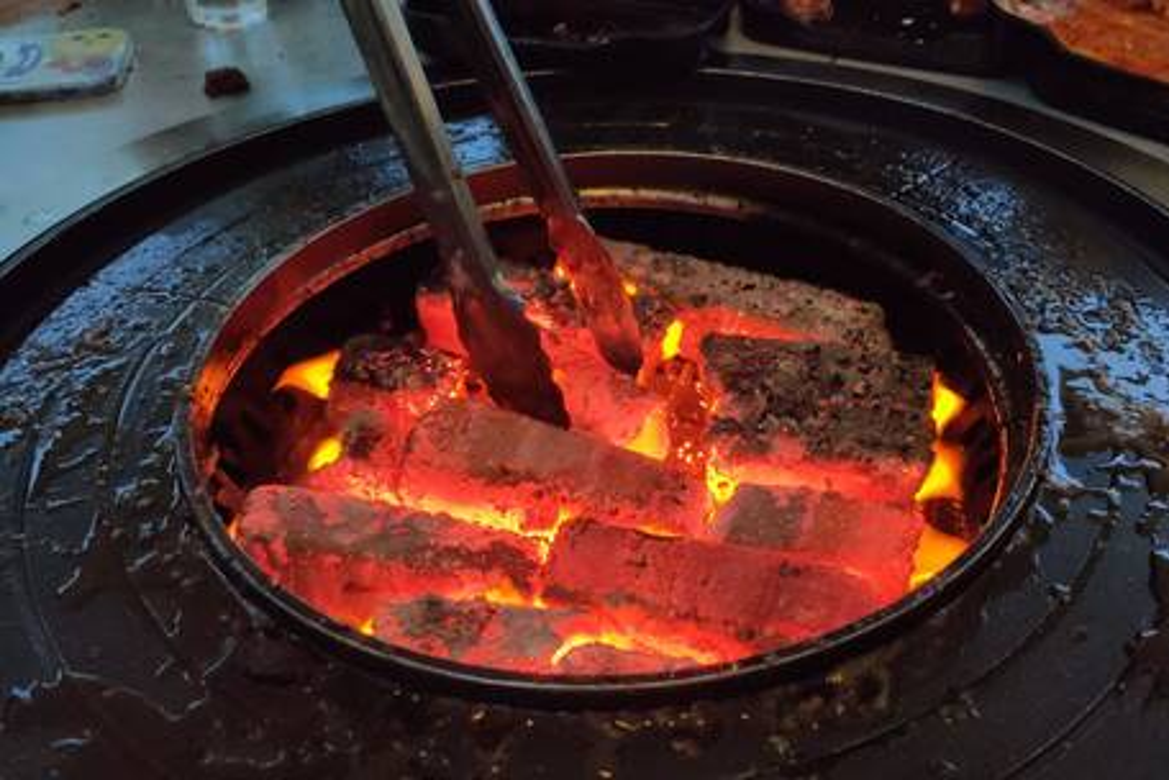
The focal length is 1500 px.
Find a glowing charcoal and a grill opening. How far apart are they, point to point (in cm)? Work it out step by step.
Glowing charcoal: at (703, 583), depth ≈ 45.7 cm
Grill opening: at (616, 488), depth ≈ 49.8 cm
Offset in the image plane ≈ 3.9 cm
Depth offset = 49.8 - 45.7 = 4.1 cm
Distance = sqrt(offset in the image plane^2 + depth offset^2) = sqrt(3.9^2 + 4.1^2) = 5.7 cm
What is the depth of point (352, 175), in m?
0.57
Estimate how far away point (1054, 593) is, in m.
0.42
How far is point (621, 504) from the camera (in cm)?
49.6
